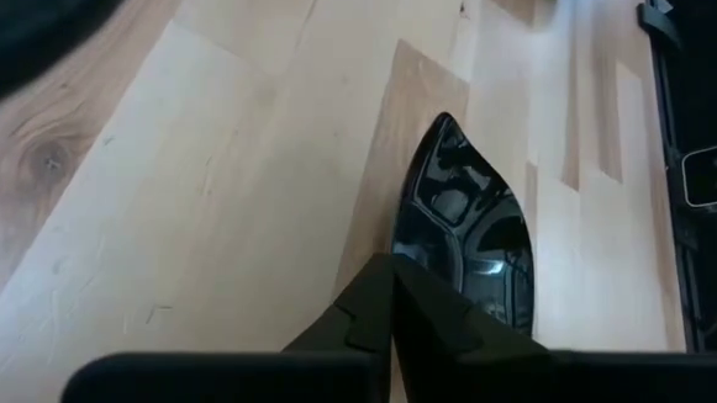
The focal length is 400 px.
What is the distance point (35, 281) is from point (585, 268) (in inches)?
9.24

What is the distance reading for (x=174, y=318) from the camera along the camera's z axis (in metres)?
0.115

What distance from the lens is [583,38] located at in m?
0.289

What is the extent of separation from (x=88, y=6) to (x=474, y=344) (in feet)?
0.498

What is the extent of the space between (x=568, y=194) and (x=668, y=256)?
0.098 metres

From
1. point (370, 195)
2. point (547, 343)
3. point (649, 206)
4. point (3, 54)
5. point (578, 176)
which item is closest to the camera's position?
point (3, 54)

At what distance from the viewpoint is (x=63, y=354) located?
0.331 ft

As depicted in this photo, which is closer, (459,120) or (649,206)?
(459,120)

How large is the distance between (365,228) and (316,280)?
2.9cm

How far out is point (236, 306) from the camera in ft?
0.408

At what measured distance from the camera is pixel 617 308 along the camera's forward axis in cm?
21.7

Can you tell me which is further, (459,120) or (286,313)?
(459,120)

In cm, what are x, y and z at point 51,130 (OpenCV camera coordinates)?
(-8.9, -2.1, 11.4)

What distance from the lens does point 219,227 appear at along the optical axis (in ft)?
0.422

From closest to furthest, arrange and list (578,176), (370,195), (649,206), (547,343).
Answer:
(370,195) < (547,343) < (578,176) < (649,206)

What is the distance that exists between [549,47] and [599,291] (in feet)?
0.517

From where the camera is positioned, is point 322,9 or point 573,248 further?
point 573,248

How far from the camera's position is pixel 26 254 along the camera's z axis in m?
0.103

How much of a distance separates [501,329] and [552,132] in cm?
20.2

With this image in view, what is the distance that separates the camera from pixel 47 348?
0.327 ft

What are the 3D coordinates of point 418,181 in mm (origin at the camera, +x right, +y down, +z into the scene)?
(21, -7, 138)

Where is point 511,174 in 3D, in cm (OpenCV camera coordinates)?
(7.9, -1.4, 20.6)

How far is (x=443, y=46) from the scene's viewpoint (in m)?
0.210
